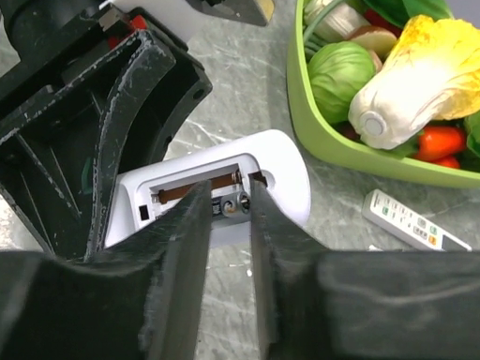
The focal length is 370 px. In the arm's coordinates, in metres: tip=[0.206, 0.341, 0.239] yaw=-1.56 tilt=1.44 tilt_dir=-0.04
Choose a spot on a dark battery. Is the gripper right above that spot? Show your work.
Dark battery: pixel (237, 202)
Spot straight below the gripper: (222, 199)
Offset right in the image ~ 0.006 m
Offset up in the image ~ -0.001 m
Image right, in the arm's axes = (cos(yaw), sin(yaw)) = (cos(-1.56), sin(-1.56)) = (0.011, -1.000)
Image up, in the arm's axes = (-sin(yaw), cos(yaw)) = (1.000, 0.011)
Move = offset right * image right + offset up * image up = 0.006 * (0.011, -1.000) + (-0.001) * (1.000, 0.011) = (-0.001, -0.006) m
New position = tip + move = (0.206, 0.341) + (-0.001, -0.006) = (0.205, 0.335) m
Length of the move = sqrt((-0.001)**2 + (-0.006)**2) = 0.006 m
Lined up (within 0.02 m)? 0.006 < 0.02, so yes
